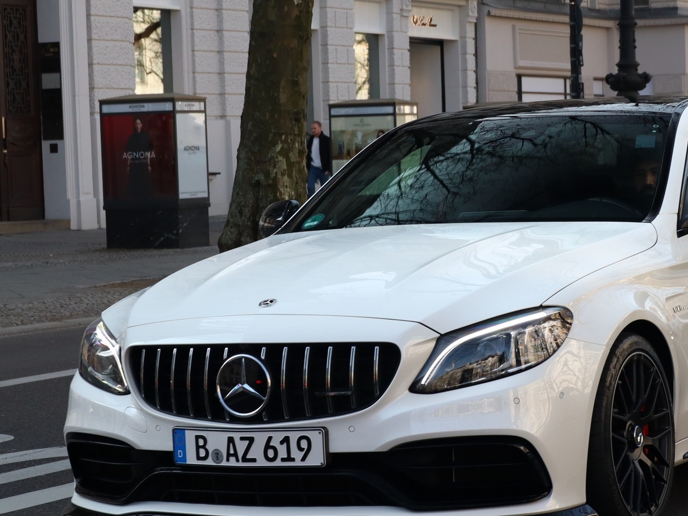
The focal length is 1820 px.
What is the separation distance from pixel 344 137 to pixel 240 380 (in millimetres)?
24967

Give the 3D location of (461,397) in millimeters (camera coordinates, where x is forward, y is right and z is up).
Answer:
(5344, 345, -410)

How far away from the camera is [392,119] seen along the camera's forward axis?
2967 cm

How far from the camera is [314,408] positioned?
17.7 ft

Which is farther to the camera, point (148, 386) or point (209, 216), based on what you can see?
point (209, 216)

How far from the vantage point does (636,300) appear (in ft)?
19.3

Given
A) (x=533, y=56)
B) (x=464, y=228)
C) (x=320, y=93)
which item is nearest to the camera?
(x=464, y=228)

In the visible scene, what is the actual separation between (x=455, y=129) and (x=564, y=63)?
131 ft

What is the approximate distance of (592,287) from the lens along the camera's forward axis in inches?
226

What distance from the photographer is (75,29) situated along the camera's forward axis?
29977 mm

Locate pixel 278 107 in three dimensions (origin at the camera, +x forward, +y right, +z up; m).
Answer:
(19.36, -0.69, 1.58)

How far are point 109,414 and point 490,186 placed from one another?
1.81 m

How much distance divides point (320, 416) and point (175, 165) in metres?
18.8

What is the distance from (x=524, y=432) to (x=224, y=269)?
4.48 ft

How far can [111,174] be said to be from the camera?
79.6 feet

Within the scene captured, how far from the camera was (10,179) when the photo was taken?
29.8 m

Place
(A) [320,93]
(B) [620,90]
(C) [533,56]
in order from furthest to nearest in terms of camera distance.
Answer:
(C) [533,56] > (A) [320,93] > (B) [620,90]

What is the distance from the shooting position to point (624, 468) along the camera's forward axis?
229 inches

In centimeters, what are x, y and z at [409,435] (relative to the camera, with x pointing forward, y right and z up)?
(532, 19, -52)

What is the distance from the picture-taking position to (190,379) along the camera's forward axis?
556 centimetres

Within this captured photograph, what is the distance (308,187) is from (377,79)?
308 inches

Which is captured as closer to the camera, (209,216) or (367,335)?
(367,335)
